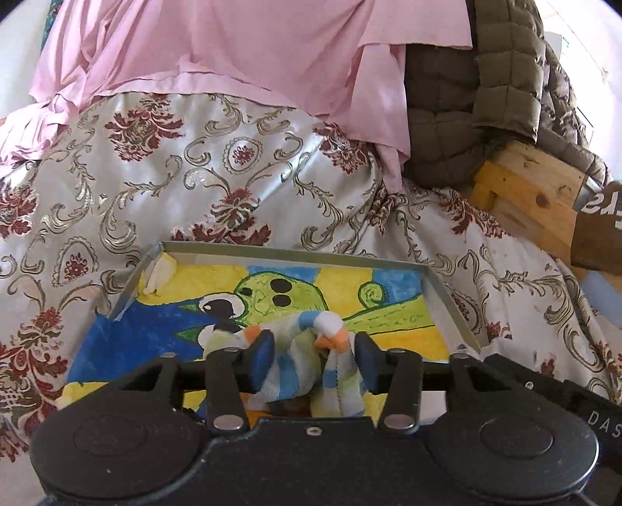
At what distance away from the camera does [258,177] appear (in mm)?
384

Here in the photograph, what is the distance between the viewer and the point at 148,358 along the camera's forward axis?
0.211m

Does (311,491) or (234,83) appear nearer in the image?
(311,491)

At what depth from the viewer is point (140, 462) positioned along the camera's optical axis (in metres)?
0.040

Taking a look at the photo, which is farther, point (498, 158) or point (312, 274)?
point (498, 158)

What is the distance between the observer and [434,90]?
490 millimetres

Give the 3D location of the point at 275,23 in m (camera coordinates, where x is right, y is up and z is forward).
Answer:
(-0.104, 0.648, 0.563)

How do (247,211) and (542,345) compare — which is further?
(247,211)

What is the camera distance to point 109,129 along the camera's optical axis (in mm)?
353

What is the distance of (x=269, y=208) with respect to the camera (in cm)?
37.8

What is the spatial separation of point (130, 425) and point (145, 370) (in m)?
0.033

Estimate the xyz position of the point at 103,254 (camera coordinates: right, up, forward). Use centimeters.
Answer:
(-24.8, 1.7, 27.6)

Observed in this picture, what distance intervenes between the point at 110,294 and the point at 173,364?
240 millimetres

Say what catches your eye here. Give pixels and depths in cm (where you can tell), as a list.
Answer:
- bunched striped cloth (311,374)
- shallow metal-rimmed tray (272,251): 33.5 cm
- floral satin bedspread (233,164): 39.1 cm
- small white scrap (159,276): 29.0 cm
- pink sheet (233,47): 56.4 cm
- quilted olive jacket (486,90): 38.5 cm

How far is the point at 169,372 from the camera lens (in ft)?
0.263

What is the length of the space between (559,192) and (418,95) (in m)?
0.346

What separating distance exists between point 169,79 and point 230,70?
211 millimetres

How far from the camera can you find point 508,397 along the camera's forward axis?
6.1cm
